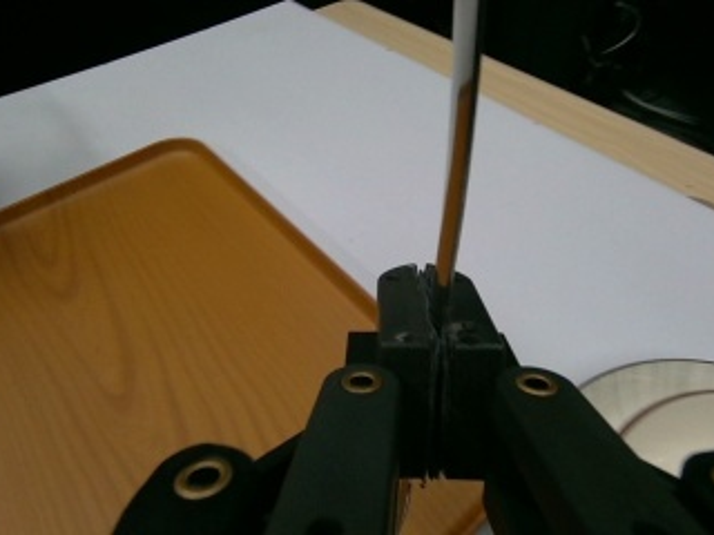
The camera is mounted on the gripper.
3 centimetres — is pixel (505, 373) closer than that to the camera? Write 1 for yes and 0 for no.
0
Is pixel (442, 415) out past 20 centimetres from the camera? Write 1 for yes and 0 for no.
0
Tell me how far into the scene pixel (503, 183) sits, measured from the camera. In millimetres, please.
about 375 millimetres
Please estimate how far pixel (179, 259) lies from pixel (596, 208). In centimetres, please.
about 30 centimetres
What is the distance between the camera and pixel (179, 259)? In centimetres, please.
about 34 centimetres
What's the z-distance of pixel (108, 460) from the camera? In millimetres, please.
about 252 millimetres
